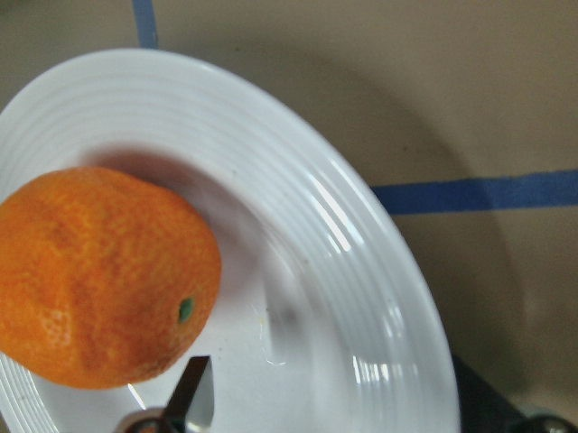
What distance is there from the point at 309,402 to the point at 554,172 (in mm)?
113

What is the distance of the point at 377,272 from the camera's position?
11.4 centimetres

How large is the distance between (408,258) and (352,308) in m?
0.03

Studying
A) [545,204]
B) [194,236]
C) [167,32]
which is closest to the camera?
[545,204]

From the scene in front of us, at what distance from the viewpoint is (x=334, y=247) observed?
119 mm

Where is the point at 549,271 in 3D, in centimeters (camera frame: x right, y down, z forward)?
(7.3, 1.7, 12.0)

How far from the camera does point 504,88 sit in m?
0.12

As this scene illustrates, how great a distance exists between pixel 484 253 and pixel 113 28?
6.62 inches

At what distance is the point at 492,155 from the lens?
0.395 ft

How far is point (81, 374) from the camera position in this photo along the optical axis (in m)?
0.12

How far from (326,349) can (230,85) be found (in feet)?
0.30

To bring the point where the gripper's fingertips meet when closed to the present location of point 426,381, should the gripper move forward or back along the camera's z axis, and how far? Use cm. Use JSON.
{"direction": "back", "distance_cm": 4.4}

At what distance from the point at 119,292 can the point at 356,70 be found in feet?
0.32

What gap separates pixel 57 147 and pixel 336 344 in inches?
5.10

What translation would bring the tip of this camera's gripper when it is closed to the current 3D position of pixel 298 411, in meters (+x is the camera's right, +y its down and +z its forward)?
(-0.009, 0.016, 0.000)

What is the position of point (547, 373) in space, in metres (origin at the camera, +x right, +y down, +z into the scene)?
(0.076, 0.048, 0.125)

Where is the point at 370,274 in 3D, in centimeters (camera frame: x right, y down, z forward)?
(2.1, 1.7, 11.5)

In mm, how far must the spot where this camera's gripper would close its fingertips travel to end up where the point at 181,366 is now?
69

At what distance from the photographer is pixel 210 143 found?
131 millimetres

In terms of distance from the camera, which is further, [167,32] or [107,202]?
[167,32]

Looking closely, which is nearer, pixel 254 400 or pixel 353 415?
pixel 353 415

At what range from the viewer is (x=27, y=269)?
11.6 cm

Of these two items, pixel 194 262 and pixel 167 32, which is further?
pixel 167 32

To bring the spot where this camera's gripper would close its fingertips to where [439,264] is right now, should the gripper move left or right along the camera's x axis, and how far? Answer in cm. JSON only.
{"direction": "right", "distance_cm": 3.6}

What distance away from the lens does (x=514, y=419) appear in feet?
0.34

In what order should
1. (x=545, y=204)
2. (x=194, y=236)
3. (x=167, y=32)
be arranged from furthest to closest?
(x=167, y=32)
(x=194, y=236)
(x=545, y=204)

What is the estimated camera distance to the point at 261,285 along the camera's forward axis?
160mm
